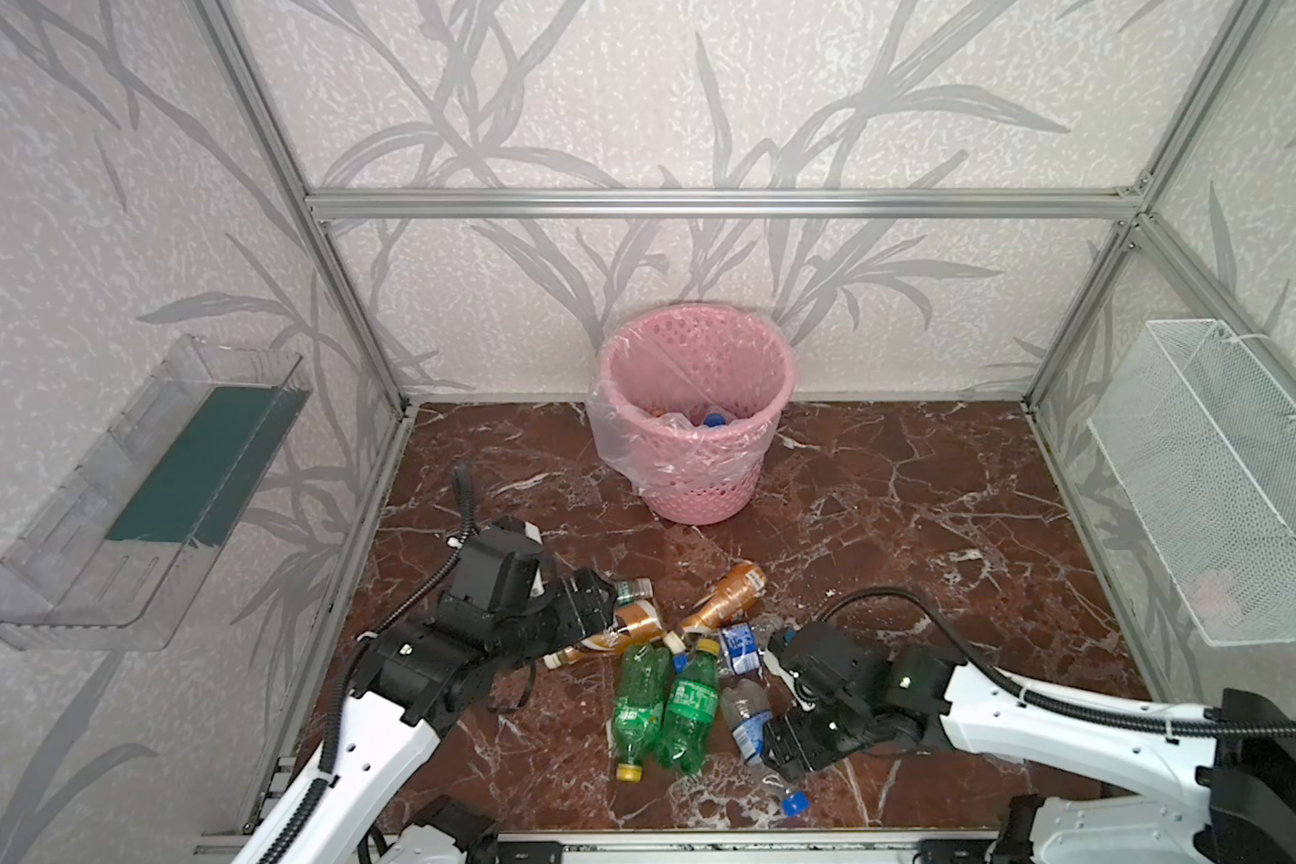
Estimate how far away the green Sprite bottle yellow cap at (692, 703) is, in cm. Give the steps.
Edge pixels: (680, 771), (705, 635)
Real size ≈ 16.6 cm
Apparent size = √((705 - 680)² + (771 - 635)²) = 138 px
Focal length ≈ 670 px
Depth = focal length × real size / apparent size = 670 × 16.6 / 138 = 80.6 cm
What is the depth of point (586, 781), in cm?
82.3
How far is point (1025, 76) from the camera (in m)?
0.867
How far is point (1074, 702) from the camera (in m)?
0.499
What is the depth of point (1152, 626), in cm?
98.1
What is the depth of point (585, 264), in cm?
107.6
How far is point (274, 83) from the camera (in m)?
0.857
